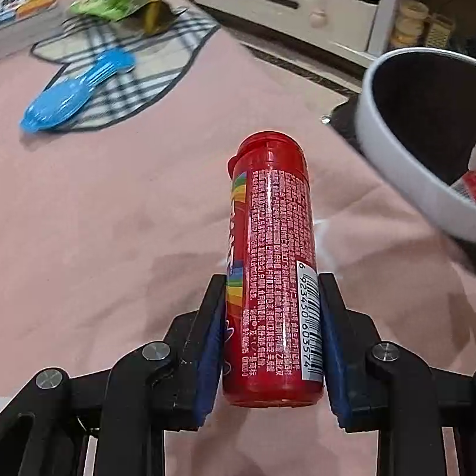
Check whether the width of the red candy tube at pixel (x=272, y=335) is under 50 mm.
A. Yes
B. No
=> A
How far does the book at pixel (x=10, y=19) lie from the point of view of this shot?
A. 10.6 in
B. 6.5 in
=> A
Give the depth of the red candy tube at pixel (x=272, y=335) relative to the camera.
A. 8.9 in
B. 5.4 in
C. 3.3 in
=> C
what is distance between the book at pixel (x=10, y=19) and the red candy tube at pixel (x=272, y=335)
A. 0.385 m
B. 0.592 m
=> A
